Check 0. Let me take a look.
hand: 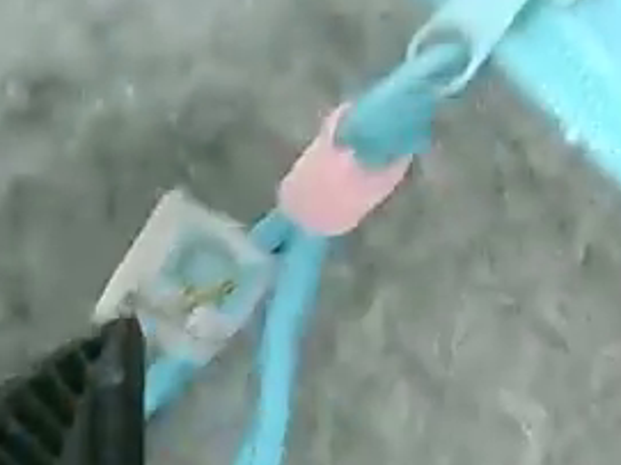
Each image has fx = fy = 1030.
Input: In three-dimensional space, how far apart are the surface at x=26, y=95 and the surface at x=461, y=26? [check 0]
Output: Around 4.9 inches
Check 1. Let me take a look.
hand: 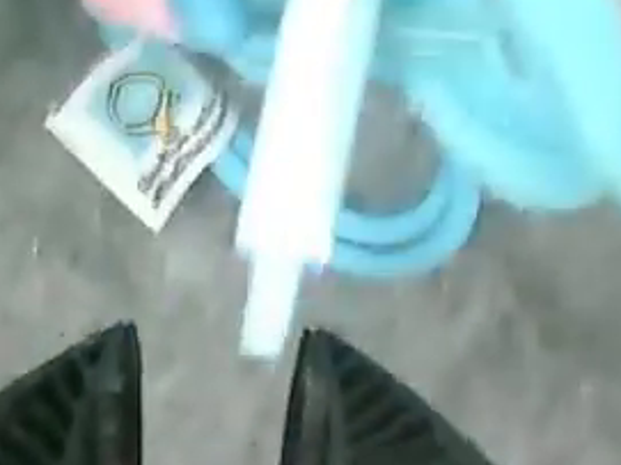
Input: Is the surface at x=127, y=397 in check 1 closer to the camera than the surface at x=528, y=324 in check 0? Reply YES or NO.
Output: YES
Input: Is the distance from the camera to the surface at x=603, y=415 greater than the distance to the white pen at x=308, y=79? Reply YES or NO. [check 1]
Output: YES
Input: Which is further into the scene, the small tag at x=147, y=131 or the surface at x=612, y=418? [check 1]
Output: The surface at x=612, y=418
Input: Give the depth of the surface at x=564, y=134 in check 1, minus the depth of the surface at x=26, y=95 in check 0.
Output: -4.2 inches
